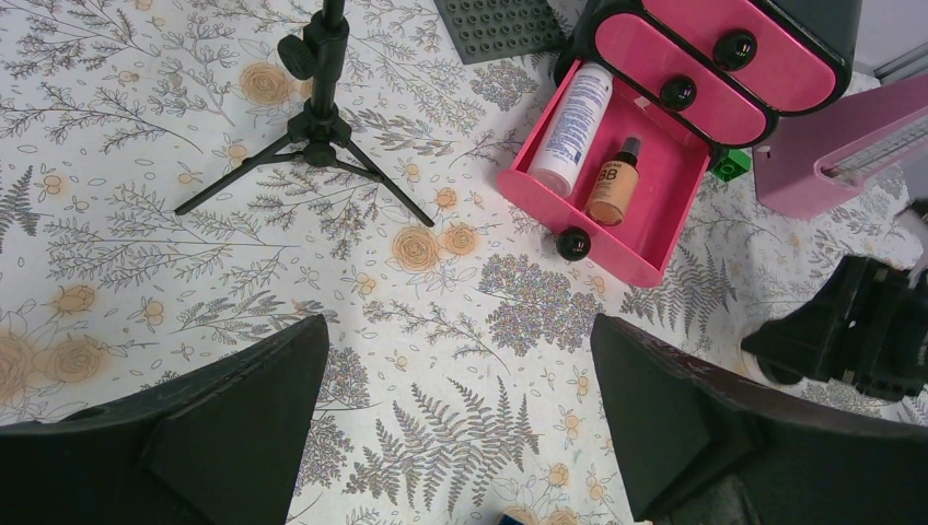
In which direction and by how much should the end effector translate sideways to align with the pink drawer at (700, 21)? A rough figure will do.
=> Right 7 inches
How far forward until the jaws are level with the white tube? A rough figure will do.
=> 10 inches
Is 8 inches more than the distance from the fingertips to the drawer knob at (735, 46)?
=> Nope
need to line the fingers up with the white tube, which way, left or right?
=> Right
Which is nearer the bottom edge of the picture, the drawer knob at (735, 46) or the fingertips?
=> The fingertips
